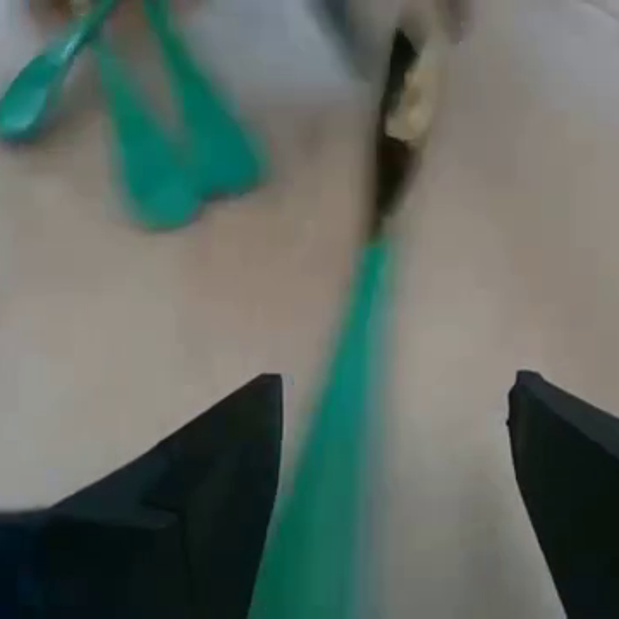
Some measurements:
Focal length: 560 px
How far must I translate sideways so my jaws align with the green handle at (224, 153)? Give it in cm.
left: 4.6 centimetres

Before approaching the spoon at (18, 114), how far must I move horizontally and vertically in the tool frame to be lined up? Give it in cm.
left: 10.8 centimetres, up: 5.2 centimetres

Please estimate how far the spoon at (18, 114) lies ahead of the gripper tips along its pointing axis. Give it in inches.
~3.1 inches

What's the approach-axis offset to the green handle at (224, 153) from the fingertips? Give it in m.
~0.075 metres

